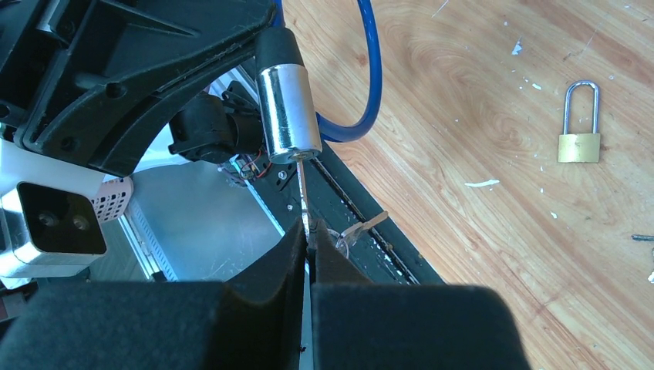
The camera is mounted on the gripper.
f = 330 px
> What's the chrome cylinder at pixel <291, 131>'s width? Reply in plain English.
My estimate is 0.9 in.
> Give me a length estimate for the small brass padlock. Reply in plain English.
2.9 in end to end.
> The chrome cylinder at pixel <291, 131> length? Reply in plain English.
My estimate is 1.7 in.
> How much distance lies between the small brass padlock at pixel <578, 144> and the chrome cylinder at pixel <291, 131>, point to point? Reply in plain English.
I'd say 11.2 in.
